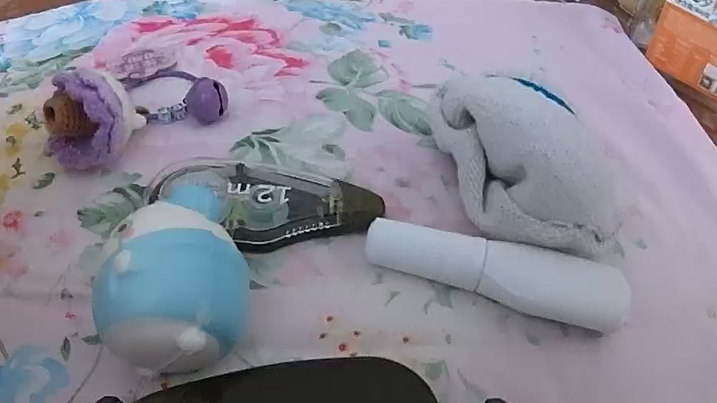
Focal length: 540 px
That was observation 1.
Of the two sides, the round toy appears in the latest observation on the left.
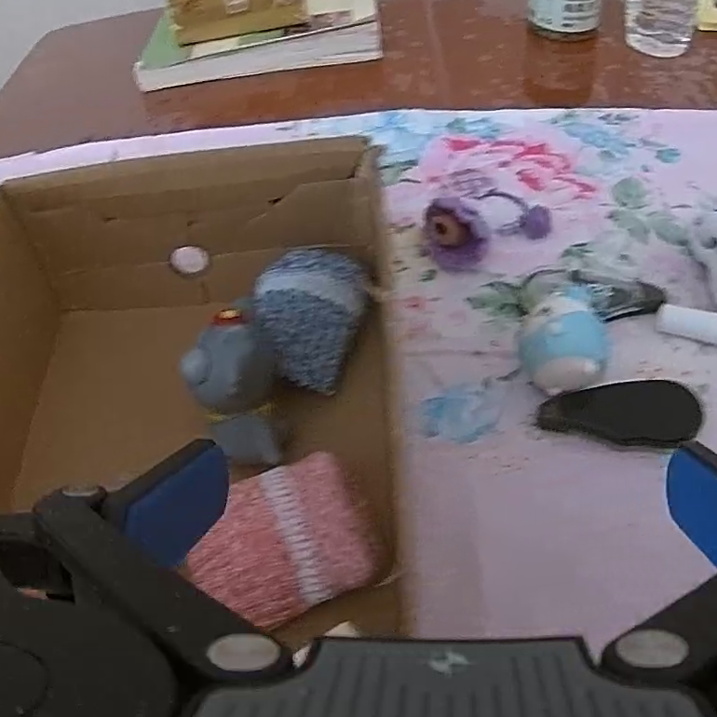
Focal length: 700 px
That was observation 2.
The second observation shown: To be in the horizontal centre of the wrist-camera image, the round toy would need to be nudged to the left.
